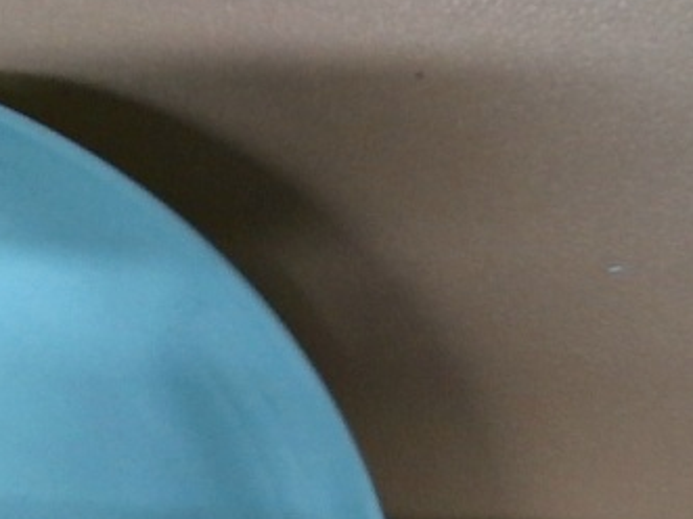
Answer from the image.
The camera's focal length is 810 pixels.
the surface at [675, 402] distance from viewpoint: 138 millimetres
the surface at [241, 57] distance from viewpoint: 131 millimetres
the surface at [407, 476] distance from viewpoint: 147 millimetres
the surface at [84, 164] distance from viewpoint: 116 millimetres
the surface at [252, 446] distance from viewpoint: 138 millimetres
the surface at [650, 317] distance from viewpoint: 135 millimetres
